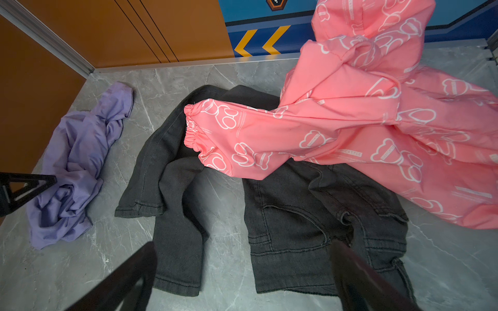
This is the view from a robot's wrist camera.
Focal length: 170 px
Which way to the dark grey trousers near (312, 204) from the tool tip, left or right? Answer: I'd say right.
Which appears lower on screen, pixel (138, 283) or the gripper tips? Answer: Pixel (138, 283) is lower in the image.
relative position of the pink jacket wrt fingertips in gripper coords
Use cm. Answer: 14.8 centimetres to the right, 3.5 centimetres up and 13.2 centimetres forward, relative to the hand.
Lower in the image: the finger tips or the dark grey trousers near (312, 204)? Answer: The finger tips are lower in the image.
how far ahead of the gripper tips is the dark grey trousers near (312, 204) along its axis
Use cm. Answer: Approximately 15.4 centimetres.
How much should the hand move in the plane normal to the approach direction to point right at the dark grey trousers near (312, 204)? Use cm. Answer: The in-plane displacement from the gripper axis to the dark grey trousers near (312, 204) amounts to 11.4 centimetres to the right and 11.4 centimetres down.
